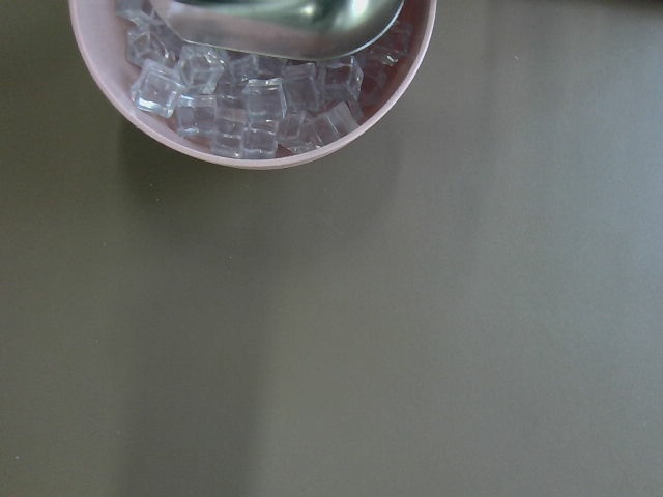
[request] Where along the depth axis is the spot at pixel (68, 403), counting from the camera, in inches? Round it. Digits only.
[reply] 13
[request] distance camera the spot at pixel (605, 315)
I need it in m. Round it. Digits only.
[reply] 0.35
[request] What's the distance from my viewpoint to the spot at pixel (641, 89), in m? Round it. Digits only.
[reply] 0.36
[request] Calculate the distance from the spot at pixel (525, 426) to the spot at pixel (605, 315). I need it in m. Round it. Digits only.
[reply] 0.10
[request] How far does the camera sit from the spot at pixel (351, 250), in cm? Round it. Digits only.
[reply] 35
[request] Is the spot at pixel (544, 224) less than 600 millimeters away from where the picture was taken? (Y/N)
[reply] Y
